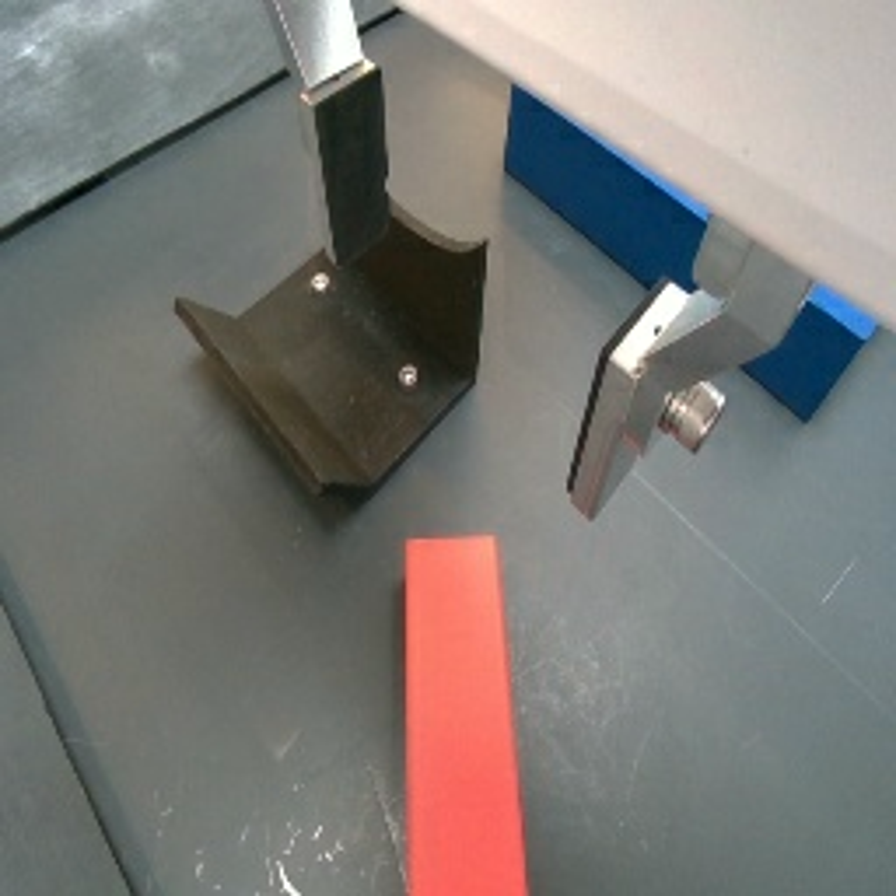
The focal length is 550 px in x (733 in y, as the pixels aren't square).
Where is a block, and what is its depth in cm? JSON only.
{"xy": [463, 813], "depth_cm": 19.0}
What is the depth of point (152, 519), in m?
0.267
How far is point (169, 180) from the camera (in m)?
0.380
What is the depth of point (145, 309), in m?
0.327
